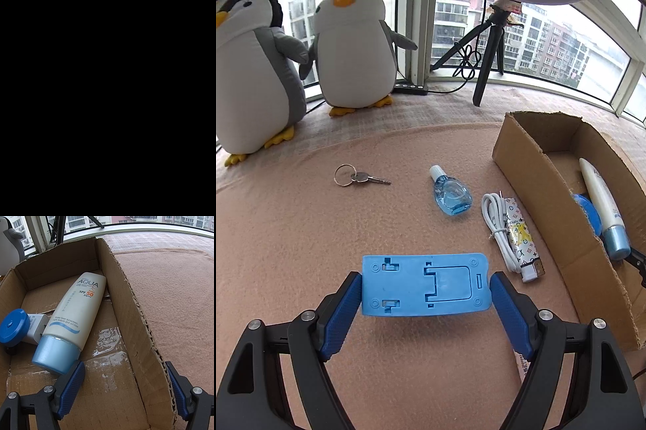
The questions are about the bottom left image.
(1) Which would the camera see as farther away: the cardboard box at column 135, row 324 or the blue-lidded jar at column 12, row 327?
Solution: the blue-lidded jar
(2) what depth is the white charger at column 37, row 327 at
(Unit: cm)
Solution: roughly 13.7 cm
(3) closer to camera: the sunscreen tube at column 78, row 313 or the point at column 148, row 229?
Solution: the sunscreen tube at column 78, row 313
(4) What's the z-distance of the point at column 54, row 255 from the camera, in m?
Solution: roughly 0.192 m
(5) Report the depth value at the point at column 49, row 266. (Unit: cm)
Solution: roughly 20.1 cm
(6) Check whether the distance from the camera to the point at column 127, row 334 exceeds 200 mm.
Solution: no
